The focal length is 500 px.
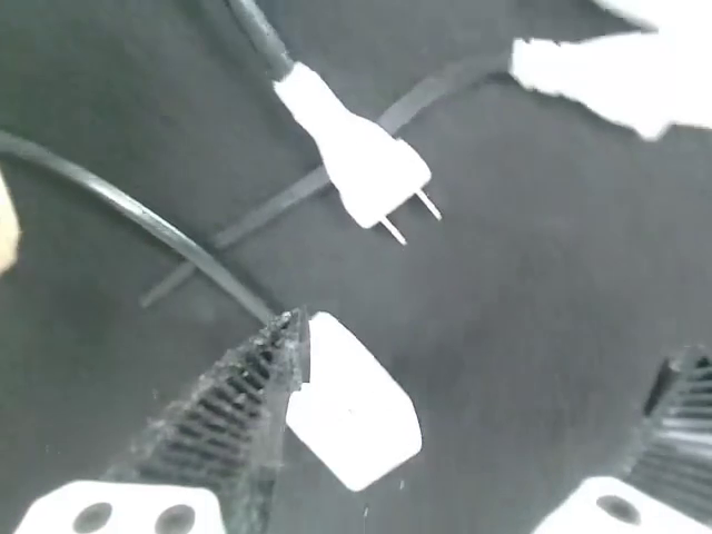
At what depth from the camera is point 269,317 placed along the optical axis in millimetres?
165

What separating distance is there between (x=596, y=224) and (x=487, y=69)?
60 millimetres

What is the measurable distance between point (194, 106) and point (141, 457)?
9.4cm

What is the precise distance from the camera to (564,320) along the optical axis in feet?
0.565

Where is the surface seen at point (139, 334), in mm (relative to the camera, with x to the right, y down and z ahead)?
(-68, 24, 165)

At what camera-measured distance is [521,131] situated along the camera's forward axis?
0.481 ft

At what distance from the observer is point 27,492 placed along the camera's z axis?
0.188 meters

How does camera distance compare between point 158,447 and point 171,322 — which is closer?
point 158,447

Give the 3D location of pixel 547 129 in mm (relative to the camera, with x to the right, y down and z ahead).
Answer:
(57, -38, 147)

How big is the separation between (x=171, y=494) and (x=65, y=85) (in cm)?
11.4

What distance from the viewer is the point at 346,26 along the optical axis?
13.3 cm

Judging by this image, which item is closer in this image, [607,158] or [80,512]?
[80,512]

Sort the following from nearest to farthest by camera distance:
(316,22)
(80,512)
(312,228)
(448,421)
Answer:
1. (80,512)
2. (316,22)
3. (312,228)
4. (448,421)

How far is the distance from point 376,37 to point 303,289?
77mm

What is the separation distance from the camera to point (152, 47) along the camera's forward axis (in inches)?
5.25

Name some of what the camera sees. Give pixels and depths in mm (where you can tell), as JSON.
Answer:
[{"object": "white socket block", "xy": [350, 417]}, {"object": "two-prong plug", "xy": [362, 167], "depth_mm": 141}]

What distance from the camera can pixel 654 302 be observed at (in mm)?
171

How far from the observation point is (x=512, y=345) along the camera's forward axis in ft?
0.573
